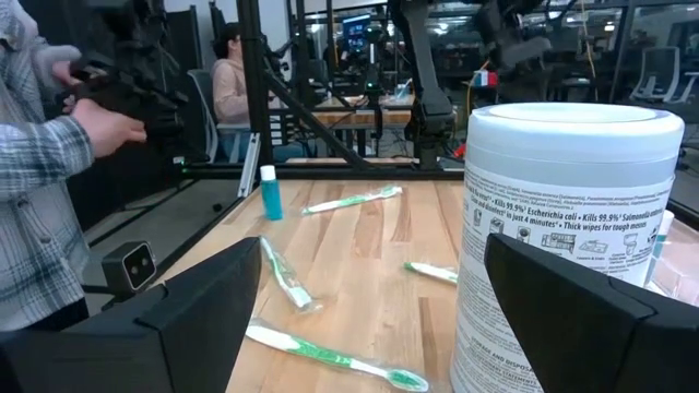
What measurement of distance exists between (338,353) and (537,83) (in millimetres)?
416

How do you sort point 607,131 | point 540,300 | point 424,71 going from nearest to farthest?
point 540,300 → point 607,131 → point 424,71

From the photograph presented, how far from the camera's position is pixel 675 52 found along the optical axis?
359.5 centimetres

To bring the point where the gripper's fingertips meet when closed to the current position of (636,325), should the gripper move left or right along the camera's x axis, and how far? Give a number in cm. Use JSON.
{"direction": "right", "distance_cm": 4.0}

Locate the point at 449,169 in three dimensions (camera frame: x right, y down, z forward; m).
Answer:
(0.220, -0.059, 0.773)

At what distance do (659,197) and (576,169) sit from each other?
3.7 cm

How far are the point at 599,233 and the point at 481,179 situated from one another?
2.06 inches

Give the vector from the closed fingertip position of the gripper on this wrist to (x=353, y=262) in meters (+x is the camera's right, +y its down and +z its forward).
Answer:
(-0.004, 0.067, 0.357)

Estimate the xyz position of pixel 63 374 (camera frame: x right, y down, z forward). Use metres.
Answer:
(-0.034, 0.021, 0.042)

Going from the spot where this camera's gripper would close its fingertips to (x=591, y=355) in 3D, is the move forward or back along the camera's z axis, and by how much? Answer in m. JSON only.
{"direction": "back", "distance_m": 0.038}

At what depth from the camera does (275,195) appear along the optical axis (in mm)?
589

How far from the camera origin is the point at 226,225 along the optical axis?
1.933ft

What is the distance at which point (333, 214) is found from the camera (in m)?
0.617

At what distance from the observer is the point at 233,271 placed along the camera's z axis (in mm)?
86

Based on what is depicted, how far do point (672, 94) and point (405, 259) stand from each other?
4.729m

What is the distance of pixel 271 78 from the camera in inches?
29.48

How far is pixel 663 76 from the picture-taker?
369.5 cm

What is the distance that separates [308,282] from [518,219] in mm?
308

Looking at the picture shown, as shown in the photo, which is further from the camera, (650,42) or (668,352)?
(650,42)

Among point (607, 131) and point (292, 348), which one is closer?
point (607, 131)

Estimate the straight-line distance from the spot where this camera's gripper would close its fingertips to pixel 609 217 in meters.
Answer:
0.103

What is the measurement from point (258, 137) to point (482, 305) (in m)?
0.671

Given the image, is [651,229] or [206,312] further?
[651,229]

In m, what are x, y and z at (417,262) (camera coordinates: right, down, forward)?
(0.090, 0.085, 0.460)

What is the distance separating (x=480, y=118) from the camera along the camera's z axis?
165 mm

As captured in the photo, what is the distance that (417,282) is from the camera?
1.371 ft

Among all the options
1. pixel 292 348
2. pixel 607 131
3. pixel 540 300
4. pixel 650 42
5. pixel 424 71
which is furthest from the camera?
pixel 650 42
